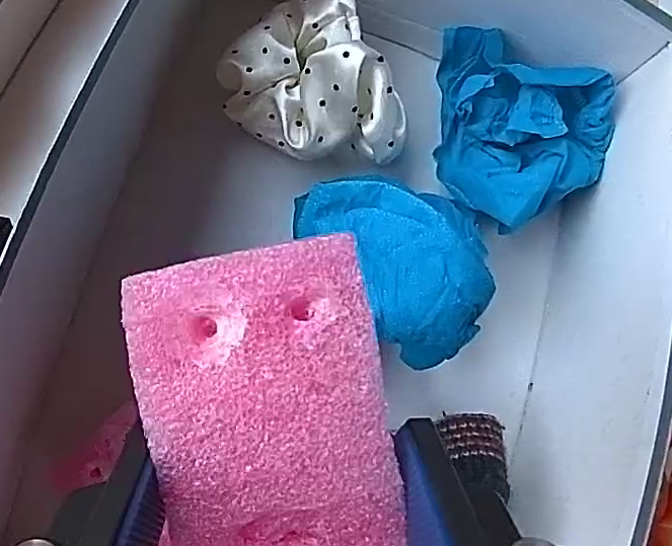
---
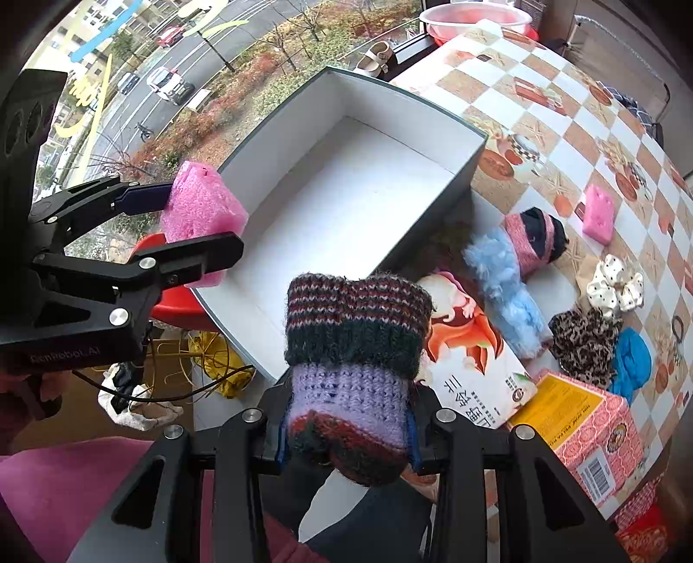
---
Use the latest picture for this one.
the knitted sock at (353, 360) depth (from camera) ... 3.1 inches
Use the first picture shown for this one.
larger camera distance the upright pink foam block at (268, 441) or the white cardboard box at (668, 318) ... The white cardboard box
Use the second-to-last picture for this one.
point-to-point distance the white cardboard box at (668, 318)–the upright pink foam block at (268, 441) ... 6.1 inches
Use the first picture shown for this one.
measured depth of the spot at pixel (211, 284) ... 4.1 inches
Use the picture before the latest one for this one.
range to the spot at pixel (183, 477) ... 4.0 inches
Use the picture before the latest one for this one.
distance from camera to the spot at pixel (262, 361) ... 4.1 inches
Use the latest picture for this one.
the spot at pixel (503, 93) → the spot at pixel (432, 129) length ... 8.0 inches
